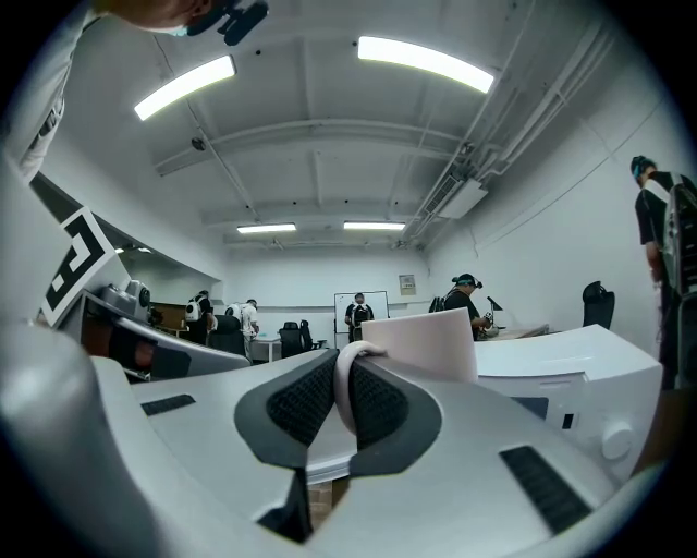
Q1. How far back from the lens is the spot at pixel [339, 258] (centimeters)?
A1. The spot at pixel [339, 258] sits about 430.9 centimeters away.

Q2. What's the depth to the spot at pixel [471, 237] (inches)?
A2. Depth: 105.1 inches.

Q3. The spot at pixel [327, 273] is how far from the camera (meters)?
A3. 4.193 meters.

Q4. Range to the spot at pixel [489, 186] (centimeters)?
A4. It's roughly 207.1 centimeters from the lens.

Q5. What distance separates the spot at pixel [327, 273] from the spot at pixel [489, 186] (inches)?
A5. Estimated: 152.9 inches.

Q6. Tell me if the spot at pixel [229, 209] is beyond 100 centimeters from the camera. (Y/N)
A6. Y

